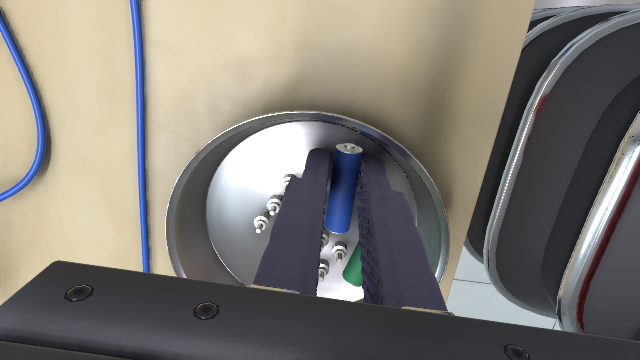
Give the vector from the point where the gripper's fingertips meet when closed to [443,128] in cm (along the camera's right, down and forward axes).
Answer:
(5.6, -2.5, 0.4)

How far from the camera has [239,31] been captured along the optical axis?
19.8 centimetres

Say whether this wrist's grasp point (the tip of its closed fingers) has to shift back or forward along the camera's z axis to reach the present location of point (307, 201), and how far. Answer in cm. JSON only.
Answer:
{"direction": "back", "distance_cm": 6.7}

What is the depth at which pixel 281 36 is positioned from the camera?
0.198 metres

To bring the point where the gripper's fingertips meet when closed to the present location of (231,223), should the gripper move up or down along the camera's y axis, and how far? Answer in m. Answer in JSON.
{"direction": "down", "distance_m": 0.031}

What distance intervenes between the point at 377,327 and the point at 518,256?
0.395 m

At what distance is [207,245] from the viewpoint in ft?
0.762

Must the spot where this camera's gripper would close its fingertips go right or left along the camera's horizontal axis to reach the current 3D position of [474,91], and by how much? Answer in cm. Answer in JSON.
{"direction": "right", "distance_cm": 7.0}

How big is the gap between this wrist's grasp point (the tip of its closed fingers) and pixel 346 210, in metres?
0.021

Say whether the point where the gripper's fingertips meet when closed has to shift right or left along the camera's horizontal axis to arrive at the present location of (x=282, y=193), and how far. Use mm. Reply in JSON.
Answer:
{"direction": "left", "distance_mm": 35}

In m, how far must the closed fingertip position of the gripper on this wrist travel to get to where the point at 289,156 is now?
0.031

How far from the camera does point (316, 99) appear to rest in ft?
0.688

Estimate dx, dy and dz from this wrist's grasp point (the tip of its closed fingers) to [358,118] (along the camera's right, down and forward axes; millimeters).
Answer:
(9, -30, 5)

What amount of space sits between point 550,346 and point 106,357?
8.0 centimetres

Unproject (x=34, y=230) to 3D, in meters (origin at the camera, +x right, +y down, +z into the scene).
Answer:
(-0.193, 0.034, 0.255)

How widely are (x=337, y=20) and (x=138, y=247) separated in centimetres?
19.4

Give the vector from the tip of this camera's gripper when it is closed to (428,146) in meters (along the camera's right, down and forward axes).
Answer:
(0.049, -0.015, 0.009)

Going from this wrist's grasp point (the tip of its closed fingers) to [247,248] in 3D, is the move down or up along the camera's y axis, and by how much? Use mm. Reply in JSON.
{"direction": "down", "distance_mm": 47}

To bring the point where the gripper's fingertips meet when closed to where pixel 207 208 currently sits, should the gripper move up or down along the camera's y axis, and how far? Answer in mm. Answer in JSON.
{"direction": "down", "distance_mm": 21}

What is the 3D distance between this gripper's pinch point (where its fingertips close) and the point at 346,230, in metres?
0.033
